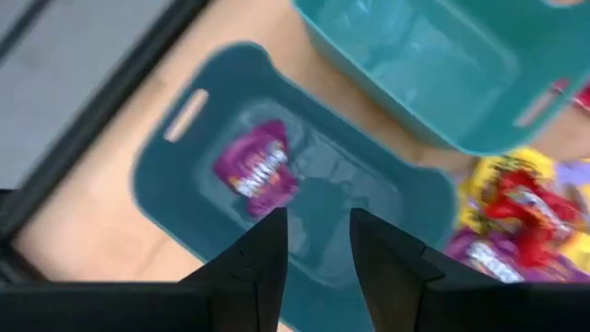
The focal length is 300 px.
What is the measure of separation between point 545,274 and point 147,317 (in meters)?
0.303

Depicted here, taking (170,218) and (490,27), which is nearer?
(170,218)

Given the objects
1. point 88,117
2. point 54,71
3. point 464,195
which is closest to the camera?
point 464,195

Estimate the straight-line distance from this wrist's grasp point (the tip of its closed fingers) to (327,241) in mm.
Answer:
168

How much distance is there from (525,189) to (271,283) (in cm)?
24.2

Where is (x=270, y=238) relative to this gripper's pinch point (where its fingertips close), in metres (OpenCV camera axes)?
(-0.017, -0.001, -0.032)

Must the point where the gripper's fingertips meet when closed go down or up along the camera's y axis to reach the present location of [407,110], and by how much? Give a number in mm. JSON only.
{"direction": "up", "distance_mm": 58}

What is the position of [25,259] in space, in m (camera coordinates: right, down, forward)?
(-0.269, 0.089, 0.292)

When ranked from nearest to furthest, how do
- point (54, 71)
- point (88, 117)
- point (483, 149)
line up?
point (483, 149) → point (88, 117) → point (54, 71)

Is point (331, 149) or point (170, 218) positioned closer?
point (170, 218)

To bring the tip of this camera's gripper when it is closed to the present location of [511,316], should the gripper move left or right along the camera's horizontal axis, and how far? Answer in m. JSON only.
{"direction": "right", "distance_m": 0.018}

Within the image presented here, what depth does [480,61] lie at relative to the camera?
0.269 meters

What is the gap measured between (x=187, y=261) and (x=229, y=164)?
0.101m

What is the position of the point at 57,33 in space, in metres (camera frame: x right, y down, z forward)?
(-0.958, -0.541, 1.180)

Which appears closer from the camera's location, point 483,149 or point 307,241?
point 483,149

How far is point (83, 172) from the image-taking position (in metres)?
0.294

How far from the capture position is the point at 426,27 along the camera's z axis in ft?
0.898

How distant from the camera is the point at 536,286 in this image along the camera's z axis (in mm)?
35

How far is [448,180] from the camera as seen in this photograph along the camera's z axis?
0.636 ft

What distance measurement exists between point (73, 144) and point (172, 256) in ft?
0.471

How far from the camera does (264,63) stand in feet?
0.729

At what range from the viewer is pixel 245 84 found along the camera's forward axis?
248 mm

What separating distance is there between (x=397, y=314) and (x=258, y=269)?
0.035m

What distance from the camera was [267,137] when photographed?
0.272 m

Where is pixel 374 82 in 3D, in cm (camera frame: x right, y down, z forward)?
(5.1, -5.7, 19.7)

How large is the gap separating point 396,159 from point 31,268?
357mm

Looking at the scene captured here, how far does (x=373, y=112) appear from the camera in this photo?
27.7cm
